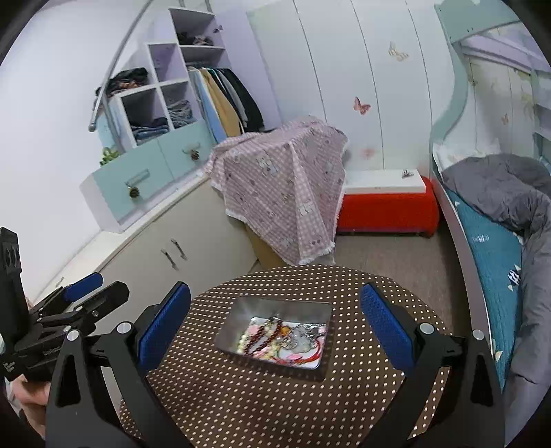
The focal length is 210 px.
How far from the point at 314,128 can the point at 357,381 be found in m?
1.17

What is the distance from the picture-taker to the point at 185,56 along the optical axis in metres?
0.99

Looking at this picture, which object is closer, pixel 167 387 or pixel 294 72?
pixel 167 387

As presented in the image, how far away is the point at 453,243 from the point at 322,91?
139.9cm

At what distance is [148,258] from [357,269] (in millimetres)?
1140

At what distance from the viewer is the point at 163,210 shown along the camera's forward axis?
82.5cm

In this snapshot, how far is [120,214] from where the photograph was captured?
2.371 feet

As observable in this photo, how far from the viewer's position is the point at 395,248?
1.26 meters

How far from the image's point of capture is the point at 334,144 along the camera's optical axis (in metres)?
1.23

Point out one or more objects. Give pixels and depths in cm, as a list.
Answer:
- jewelry (285, 340): 28.7 cm
- metal tin (237, 323): 29.7 cm

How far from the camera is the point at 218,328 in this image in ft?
1.12

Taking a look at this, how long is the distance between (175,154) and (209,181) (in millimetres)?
231

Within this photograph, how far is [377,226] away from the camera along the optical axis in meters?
1.32

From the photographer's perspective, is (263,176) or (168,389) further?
(263,176)

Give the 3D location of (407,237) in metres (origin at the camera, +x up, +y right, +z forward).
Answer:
(-0.093, 0.937, 1.290)

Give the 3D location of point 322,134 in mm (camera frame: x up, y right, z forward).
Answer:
(528, 283, 1146)

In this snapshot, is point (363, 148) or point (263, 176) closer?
point (263, 176)

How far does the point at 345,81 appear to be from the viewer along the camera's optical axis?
115.2 cm
